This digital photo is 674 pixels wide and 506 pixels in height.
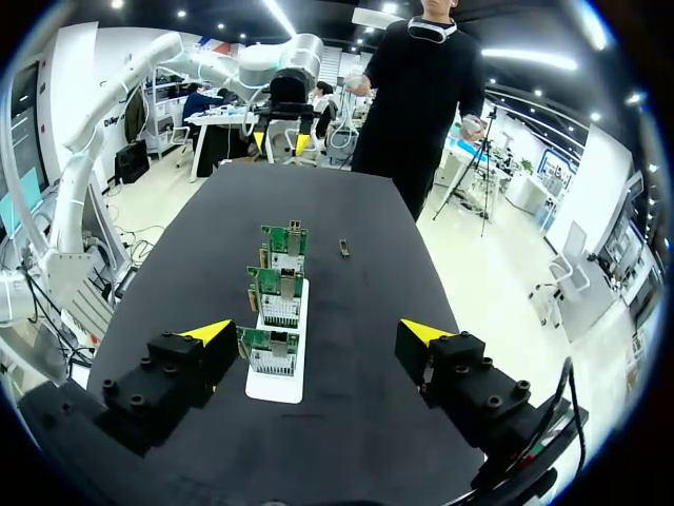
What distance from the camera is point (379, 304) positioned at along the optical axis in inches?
15.49

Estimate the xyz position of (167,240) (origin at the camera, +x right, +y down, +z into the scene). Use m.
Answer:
(-0.379, -0.013, 0.443)

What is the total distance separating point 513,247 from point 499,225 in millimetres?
496

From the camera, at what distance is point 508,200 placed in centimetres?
334.6

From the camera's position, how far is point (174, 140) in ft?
7.33

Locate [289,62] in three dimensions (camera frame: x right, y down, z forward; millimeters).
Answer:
(-76, -391, 350)

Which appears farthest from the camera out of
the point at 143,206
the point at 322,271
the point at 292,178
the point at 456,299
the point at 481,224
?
the point at 481,224

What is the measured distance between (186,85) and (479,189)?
5.62 meters

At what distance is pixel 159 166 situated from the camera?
2.54 meters

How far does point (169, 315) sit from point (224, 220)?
283mm

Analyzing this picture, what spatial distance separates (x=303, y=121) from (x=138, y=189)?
2.93 m

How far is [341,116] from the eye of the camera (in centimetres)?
277.3

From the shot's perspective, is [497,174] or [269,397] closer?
[269,397]

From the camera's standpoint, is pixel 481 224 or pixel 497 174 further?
pixel 481 224

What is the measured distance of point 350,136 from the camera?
2378 millimetres

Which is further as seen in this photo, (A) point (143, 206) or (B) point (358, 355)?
(A) point (143, 206)

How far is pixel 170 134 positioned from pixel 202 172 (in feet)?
5.64

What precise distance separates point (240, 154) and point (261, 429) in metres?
2.62

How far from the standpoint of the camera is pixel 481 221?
238.9 centimetres

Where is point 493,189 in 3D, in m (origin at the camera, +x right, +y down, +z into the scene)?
(2.338, -0.791, 2.363)

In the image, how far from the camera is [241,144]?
225.4cm

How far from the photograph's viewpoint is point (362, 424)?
232 millimetres

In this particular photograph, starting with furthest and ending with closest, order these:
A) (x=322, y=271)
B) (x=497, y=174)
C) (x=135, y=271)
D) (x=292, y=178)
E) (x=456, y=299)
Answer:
1. (x=497, y=174)
2. (x=456, y=299)
3. (x=135, y=271)
4. (x=292, y=178)
5. (x=322, y=271)
